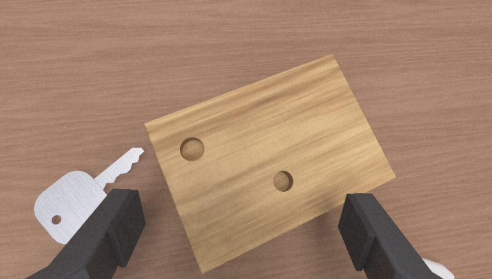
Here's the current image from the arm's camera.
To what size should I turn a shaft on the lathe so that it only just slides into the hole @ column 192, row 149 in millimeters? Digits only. 11
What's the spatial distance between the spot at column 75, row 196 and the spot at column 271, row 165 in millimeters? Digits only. 90
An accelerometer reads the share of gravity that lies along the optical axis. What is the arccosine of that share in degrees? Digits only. 12
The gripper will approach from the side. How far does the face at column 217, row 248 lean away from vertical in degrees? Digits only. 90
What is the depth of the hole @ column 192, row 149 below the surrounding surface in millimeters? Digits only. 8
